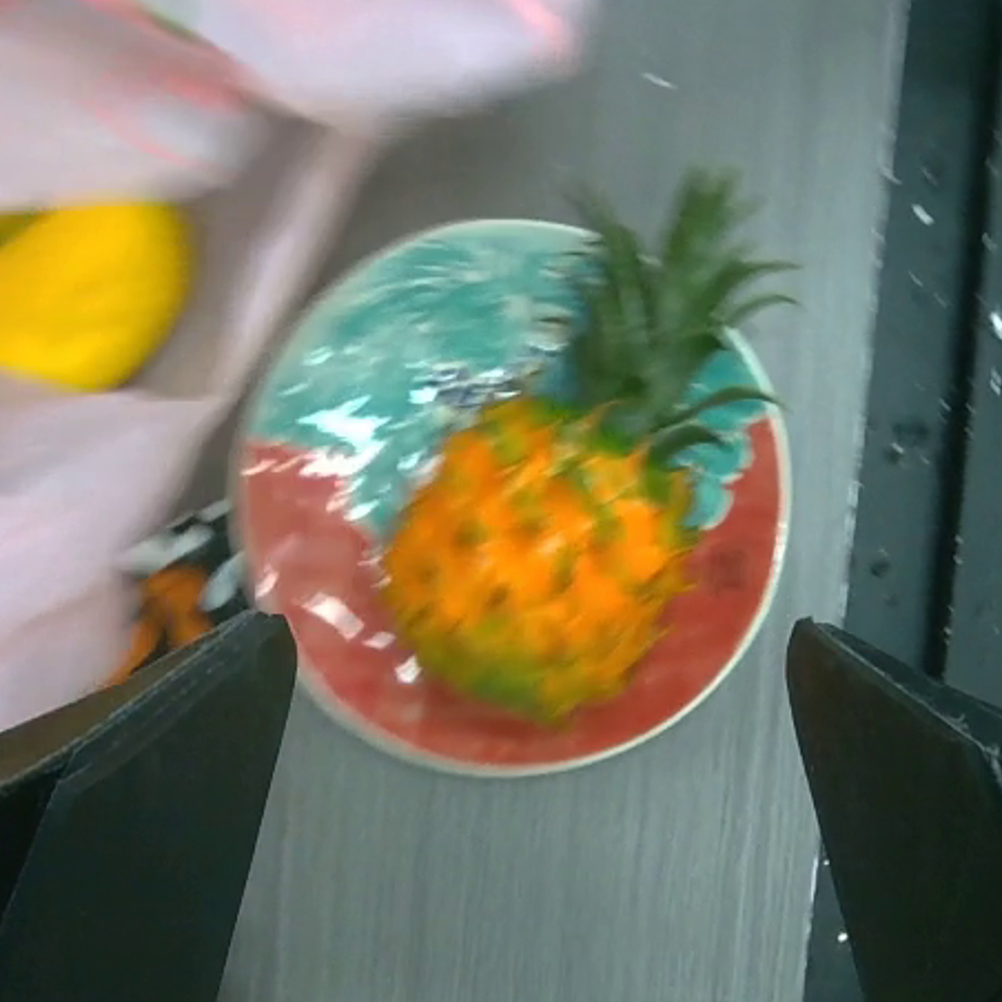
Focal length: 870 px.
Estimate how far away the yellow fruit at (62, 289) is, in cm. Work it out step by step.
True size ~ 7.3 cm
Endpoints: (42, 380), (82, 207)
Size in pixels = sqrt((82 - 42)**2 + (380 - 207)**2) = 178 px
Depth = focal length * true size / size in pixels = 870 * 7.3 / 178 = 35.7 cm
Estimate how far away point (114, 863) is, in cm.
8.9
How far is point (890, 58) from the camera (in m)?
0.356
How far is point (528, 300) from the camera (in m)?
0.353
